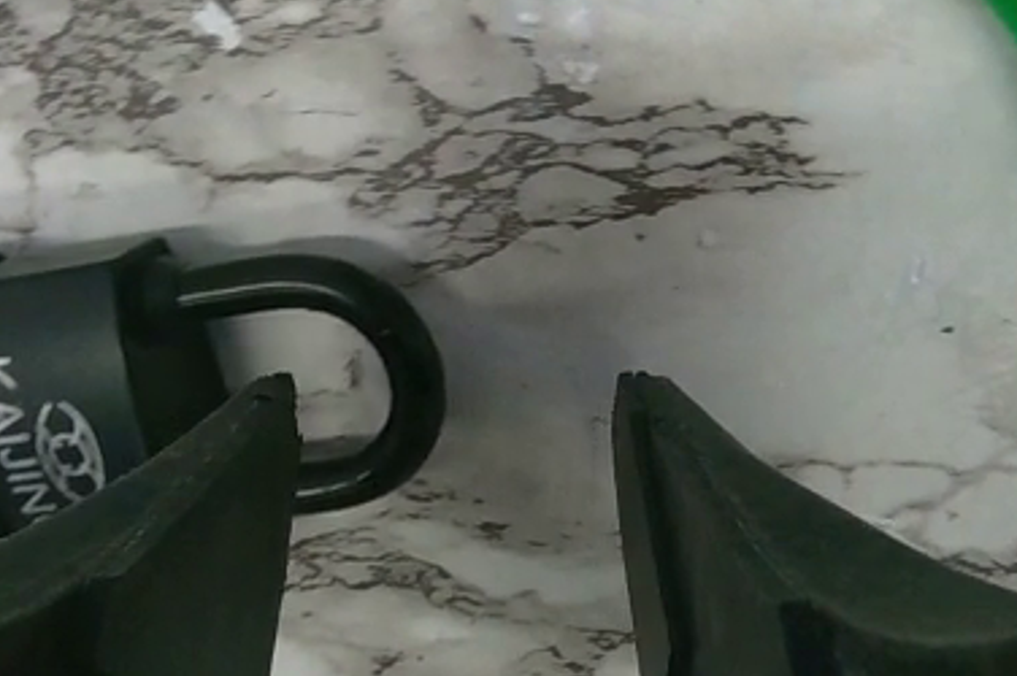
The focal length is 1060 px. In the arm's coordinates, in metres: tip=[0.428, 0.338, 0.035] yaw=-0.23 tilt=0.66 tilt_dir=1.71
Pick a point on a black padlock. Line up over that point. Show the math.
Black padlock: pixel (22, 379)
Where the gripper would land: (493, 367)
Offset right in the image ≈ -0.063 m
Offset up in the image ≈ 0.003 m
Image right, in the arm's axes = (cos(yaw), sin(yaw)) = (cos(-0.23), sin(-0.23)) = (0.974, -0.228)
Image up, in the arm's axes = (-sin(yaw), cos(yaw)) = (0.228, 0.974)
Move = offset right × image right + offset up × image up = -0.063 × (0.974, -0.228) + 0.003 × (0.228, 0.974) = (-0.061, 0.017) m
Target = tip + move = (0.428, 0.338) + (-0.061, 0.017) = (0.367, 0.355) m
Length of the move = √((-0.061)² + 0.017²) = 0.063 m
Lined up before the move (within 0.02 m)? 0.063 ≥ 0.02, so no
